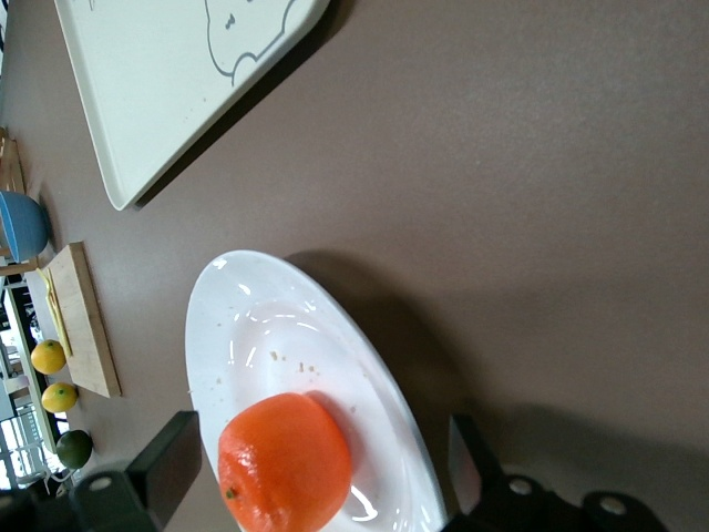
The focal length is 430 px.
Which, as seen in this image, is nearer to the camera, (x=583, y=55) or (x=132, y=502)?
(x=132, y=502)

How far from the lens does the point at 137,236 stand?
44.0 centimetres

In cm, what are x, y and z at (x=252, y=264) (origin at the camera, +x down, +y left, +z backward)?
(-0.2, 5.6, -22.7)

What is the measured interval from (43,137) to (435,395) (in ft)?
2.55

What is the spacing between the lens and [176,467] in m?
0.13

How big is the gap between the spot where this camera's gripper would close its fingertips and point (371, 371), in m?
0.03

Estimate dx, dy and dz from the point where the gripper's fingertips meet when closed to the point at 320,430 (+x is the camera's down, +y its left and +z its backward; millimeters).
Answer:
(24, 8, -57)

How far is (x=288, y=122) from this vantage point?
227mm

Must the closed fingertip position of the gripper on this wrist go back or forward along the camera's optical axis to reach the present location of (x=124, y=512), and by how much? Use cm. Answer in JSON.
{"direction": "back", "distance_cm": 6.9}

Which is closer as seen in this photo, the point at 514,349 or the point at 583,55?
the point at 583,55

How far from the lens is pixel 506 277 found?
6.11 inches

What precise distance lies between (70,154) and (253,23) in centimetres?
48.8

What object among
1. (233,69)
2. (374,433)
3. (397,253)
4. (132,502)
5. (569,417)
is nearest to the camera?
(132,502)

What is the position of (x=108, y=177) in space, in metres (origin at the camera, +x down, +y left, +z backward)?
(-0.091, 0.253, -0.432)

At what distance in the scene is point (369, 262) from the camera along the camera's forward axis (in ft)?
0.67

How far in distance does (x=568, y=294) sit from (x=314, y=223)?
0.13 meters

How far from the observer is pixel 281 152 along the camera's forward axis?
9.29 inches

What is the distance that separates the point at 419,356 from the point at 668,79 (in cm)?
13.3

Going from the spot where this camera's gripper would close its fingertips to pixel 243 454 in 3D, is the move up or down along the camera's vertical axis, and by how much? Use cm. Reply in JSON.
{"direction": "down", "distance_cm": 3.1}

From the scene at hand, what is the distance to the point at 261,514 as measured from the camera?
0.649 ft

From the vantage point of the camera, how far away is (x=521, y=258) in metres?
0.15

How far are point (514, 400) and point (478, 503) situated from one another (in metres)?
0.07

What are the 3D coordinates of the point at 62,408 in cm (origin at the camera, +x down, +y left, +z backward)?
(31.8, 66.7, -96.0)

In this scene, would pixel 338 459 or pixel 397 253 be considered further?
pixel 338 459

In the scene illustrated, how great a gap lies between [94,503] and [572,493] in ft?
0.50

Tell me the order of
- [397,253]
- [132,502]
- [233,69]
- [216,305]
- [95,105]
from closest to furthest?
[132,502] → [397,253] → [233,69] → [216,305] → [95,105]

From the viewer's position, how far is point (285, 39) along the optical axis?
0.647ft
